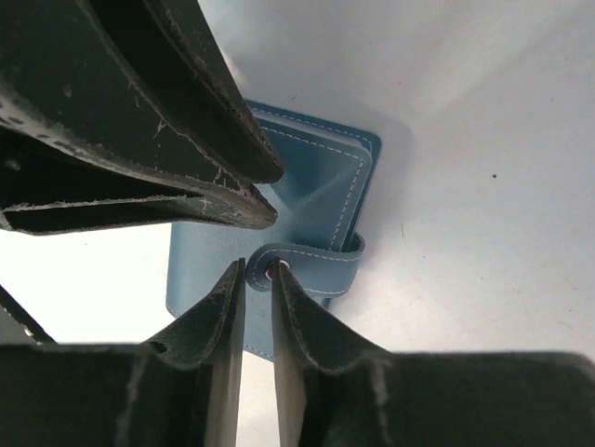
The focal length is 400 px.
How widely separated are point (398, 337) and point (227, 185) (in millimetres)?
123

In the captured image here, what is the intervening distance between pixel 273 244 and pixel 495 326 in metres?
0.10

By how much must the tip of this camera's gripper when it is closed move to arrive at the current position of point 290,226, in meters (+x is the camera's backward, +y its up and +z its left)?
(-0.006, 0.016, -0.012)

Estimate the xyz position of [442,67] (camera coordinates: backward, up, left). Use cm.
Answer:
(-13.6, 5.1, -4.8)

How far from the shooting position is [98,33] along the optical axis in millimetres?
56

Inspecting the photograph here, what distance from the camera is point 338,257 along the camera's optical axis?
5.96 inches

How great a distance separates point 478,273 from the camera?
16.4 centimetres

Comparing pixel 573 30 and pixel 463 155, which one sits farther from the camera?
pixel 463 155

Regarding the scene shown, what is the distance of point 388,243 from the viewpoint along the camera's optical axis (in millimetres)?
169

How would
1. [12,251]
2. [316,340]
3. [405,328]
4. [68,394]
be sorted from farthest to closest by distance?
[12,251] > [405,328] > [316,340] > [68,394]

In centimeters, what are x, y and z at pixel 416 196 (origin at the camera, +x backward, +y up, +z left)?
(-15.8, 1.0, -4.5)

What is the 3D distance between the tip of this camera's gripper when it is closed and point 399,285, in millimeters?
65

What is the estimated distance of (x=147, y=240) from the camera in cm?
20.5

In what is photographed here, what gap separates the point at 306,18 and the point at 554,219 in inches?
4.40

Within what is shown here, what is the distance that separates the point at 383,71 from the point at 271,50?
4.1 cm

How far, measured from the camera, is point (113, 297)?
0.23 metres

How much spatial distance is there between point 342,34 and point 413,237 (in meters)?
0.08

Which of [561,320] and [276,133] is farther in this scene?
[561,320]

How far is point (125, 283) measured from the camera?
0.737 feet

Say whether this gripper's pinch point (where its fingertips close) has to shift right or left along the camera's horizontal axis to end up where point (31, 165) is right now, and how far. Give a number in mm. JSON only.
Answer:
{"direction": "left", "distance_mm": 49}

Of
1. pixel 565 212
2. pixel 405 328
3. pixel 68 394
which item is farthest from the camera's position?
pixel 405 328

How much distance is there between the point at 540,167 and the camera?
142mm

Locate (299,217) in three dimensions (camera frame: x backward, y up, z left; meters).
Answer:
(-0.152, 0.002, 0.000)

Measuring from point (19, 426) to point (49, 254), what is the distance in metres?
0.24

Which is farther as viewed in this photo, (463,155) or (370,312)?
(370,312)

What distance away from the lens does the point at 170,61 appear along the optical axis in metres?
0.09

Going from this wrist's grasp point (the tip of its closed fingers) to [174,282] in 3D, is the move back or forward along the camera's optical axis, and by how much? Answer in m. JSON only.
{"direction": "forward", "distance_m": 0.037}
